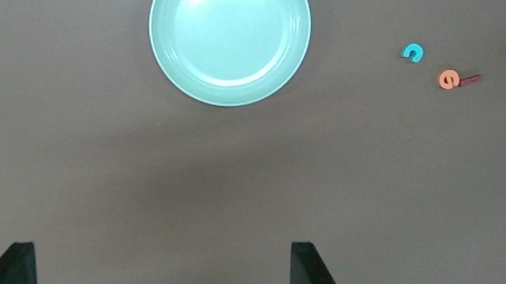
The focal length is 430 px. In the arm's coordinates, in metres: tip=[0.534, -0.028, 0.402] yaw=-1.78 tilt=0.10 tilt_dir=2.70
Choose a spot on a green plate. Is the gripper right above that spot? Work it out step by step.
Green plate: at (229, 17)
Going straight down, the gripper lands at: (190, 79)
Error right in the image ≈ 0.049 m
Error up in the image ≈ 0.076 m
Image right, in the arm's axes = (cos(yaw), sin(yaw)) = (cos(-1.78), sin(-1.78)) = (-0.208, -0.978)
Image up, in the arm's axes = (-sin(yaw), cos(yaw)) = (0.978, -0.208)
Move = error right × image right + error up × image up = 0.049 × (-0.208, -0.978) + 0.076 × (0.978, -0.208) = (0.064, -0.064) m
Goal = tip + move = (0.534, -0.028) + (0.064, -0.064) = (0.598, -0.092) m
Length of the move = √(0.064² + (-0.064)²) = 0.091 m
Lined up (within 0.02 m)? 0.091 ≥ 0.02, so no
